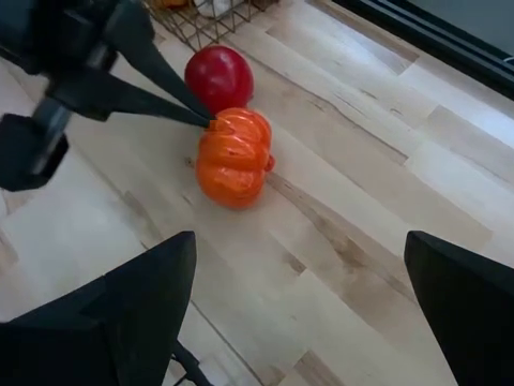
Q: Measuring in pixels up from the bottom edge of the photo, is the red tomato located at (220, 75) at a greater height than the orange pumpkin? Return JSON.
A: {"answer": "yes"}
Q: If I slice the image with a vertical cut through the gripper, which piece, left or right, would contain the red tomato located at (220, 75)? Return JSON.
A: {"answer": "left"}
